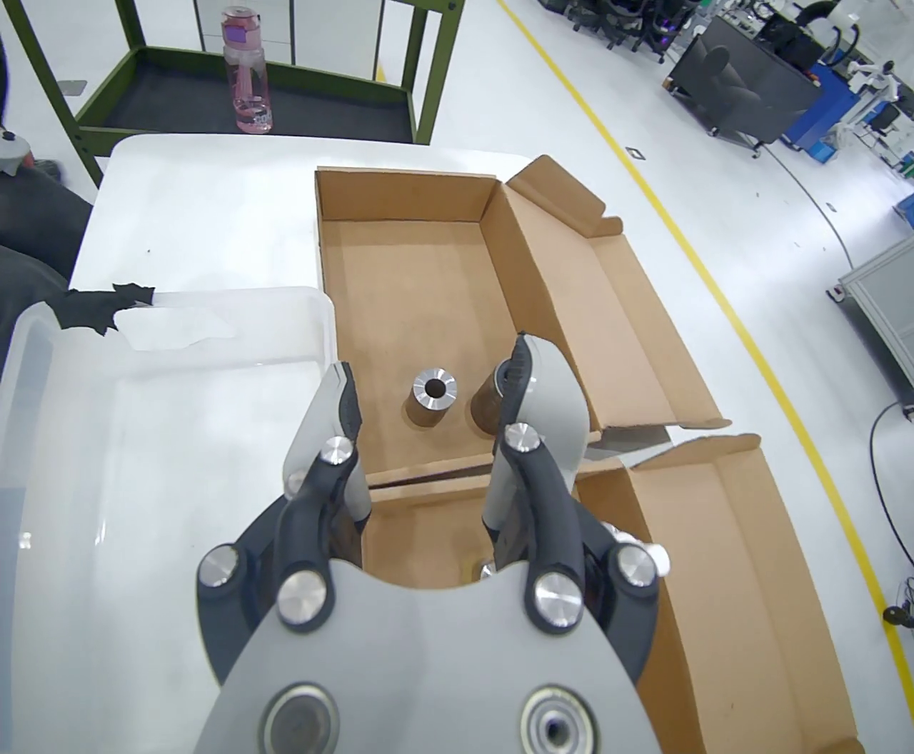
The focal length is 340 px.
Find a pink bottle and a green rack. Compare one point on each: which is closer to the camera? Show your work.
Pink bottle: at (247, 73), depth ≈ 62.8 cm
Green rack: at (213, 115), depth ≈ 71.4 cm
Depths: 62.8 < 71.4
Closer: pink bottle
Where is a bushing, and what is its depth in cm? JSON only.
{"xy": [432, 393], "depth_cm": 30.4}
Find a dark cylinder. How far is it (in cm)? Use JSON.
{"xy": [488, 408], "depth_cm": 30.0}
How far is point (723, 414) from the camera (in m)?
1.285
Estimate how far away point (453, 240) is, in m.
0.435
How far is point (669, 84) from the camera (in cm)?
287.2
